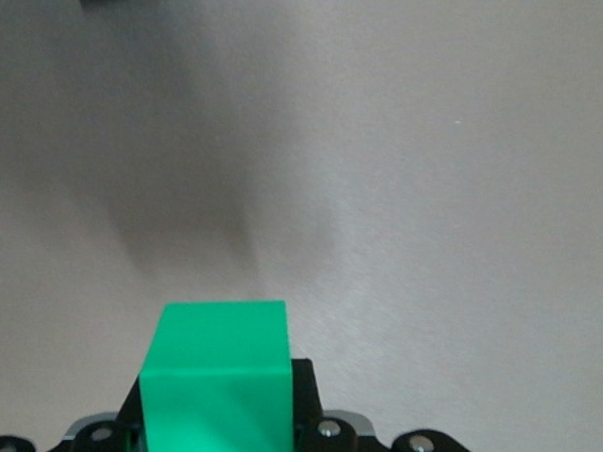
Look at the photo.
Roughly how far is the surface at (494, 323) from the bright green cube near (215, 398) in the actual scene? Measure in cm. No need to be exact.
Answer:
16 cm
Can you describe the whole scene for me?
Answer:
Most of the view is a plain, smooth grey surface with a soft dark shadow across the upper left. At the bottom, a bright green block stands out in front of black gripper parts fitted with silvery screws. A small bit of something dark also peeks in at the top edge.
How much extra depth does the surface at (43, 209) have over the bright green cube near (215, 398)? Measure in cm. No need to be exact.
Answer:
9 cm
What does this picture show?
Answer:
A bright green block sits at the bottom of the view between black gripper parts, in front of a plain grey surface.
